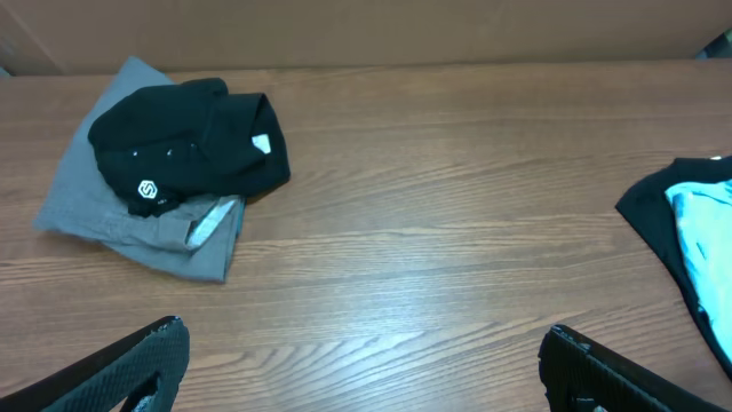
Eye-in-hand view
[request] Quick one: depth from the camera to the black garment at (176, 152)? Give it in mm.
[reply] 504 millimeters.
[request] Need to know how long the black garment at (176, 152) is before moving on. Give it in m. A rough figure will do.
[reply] 0.25 meters.
